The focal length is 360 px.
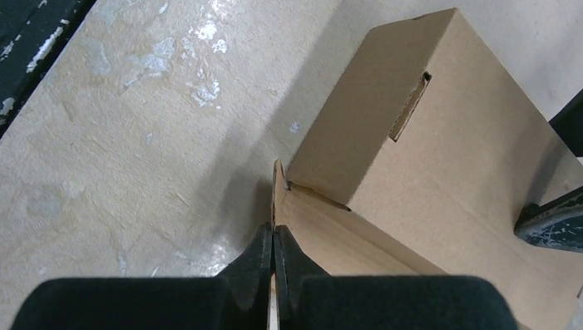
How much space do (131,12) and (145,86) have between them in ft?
0.093

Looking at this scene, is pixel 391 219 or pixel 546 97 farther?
pixel 546 97

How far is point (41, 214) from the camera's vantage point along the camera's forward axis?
0.435 feet

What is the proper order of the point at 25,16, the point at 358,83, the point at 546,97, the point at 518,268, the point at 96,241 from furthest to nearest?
1. the point at 546,97
2. the point at 518,268
3. the point at 358,83
4. the point at 96,241
5. the point at 25,16

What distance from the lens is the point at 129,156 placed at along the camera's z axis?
0.471ft

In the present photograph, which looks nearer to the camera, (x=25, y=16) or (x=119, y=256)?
(x=25, y=16)

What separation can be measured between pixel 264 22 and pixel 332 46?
0.037 meters

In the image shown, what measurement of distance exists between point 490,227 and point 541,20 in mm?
163

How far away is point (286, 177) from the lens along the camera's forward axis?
174mm

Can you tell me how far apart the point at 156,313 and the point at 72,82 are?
12.8 centimetres

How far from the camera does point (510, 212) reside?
0.180m

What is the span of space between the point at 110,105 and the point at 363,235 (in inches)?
5.05

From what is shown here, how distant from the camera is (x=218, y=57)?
0.153m

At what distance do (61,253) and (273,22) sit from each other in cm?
13.1

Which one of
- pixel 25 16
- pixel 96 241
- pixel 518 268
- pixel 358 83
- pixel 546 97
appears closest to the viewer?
pixel 25 16

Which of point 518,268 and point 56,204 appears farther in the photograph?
point 518,268

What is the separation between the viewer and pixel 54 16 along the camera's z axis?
12.2 centimetres

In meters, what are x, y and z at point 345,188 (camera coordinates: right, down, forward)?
(0.020, 0.009, 0.137)

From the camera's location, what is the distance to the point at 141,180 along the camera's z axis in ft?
0.483

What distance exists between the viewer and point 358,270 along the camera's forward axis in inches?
7.95

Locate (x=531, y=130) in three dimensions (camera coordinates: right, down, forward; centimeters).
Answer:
(11.6, -1.6, 17.6)

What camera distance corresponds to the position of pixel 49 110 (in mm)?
129

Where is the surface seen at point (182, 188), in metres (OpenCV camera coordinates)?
(-0.047, 0.010, 0.155)
